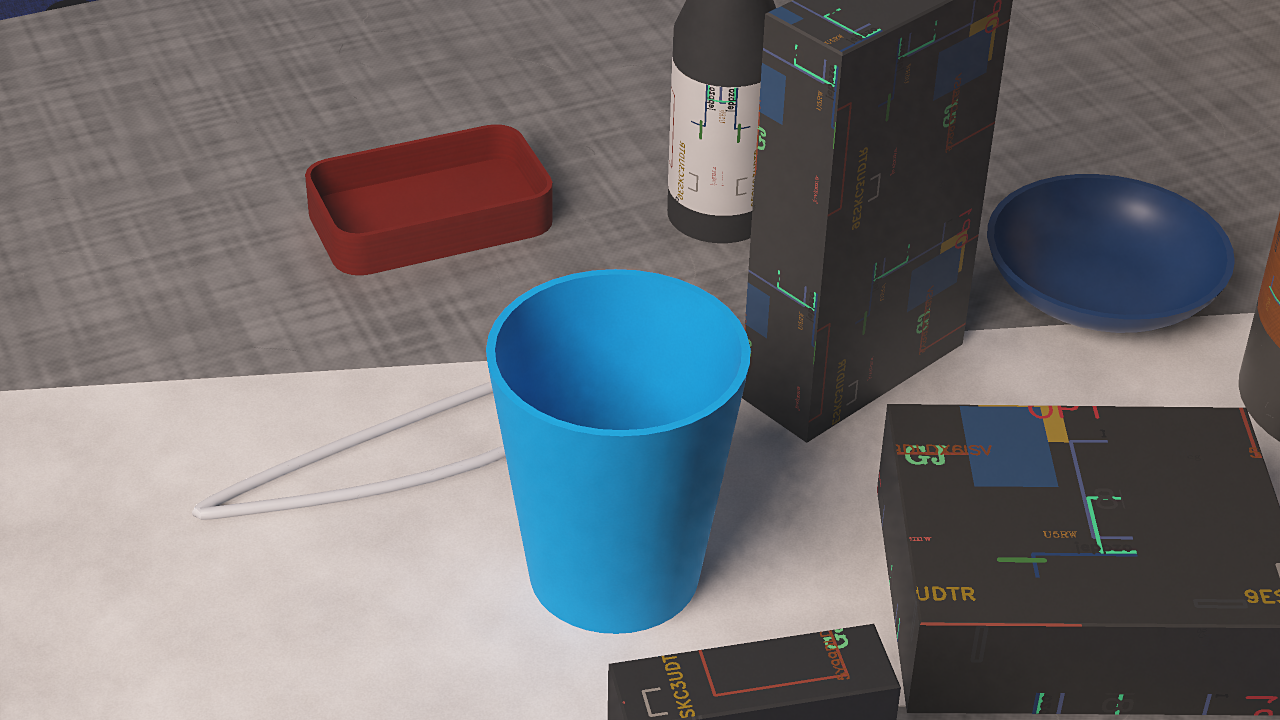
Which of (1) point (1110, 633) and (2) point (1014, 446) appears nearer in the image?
(1) point (1110, 633)

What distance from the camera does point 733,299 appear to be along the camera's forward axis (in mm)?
936

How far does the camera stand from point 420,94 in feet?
3.461

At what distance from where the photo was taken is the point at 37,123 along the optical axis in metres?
1.029

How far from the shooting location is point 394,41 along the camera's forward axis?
3.583 ft

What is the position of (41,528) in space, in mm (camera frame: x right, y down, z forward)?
(-223, 63, 818)

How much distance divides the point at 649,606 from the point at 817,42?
0.205 meters

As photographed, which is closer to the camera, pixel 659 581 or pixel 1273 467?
pixel 659 581

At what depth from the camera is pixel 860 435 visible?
0.869 m

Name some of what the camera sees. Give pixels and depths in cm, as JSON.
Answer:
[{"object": "bowl", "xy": [1109, 252], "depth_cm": 95.9}]

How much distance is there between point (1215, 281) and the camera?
92.2cm

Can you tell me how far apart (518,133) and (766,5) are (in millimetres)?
144

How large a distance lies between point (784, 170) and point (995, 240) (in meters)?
0.166

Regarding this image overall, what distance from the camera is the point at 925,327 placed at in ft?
2.901

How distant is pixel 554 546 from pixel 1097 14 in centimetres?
51.4

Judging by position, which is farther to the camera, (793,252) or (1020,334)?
(1020,334)

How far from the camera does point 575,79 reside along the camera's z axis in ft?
3.505

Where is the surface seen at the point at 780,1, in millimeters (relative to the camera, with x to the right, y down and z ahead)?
(72, -184, 1130)
